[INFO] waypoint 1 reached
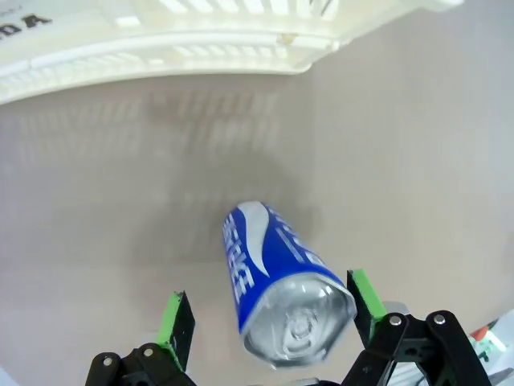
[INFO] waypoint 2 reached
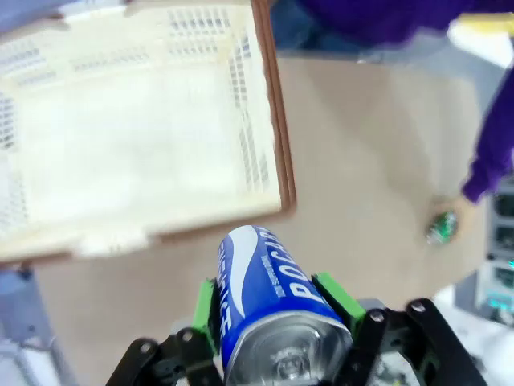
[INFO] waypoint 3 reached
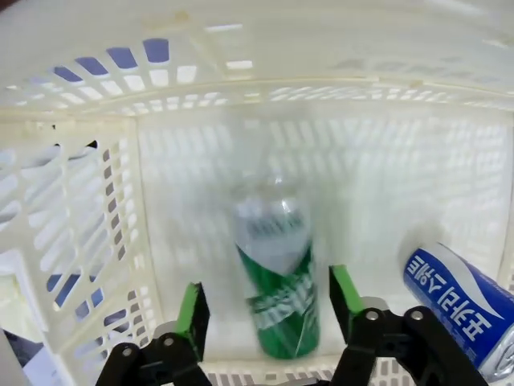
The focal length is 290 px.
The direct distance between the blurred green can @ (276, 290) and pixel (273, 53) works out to 148 mm.
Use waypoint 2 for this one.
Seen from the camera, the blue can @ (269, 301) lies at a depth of 100 mm.
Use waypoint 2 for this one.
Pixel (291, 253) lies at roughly 537 mm from the camera.
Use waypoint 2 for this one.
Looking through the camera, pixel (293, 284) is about 112 mm away.
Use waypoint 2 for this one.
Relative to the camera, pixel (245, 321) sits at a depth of 95 mm.
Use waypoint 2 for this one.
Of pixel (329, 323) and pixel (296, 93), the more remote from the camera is pixel (296, 93).
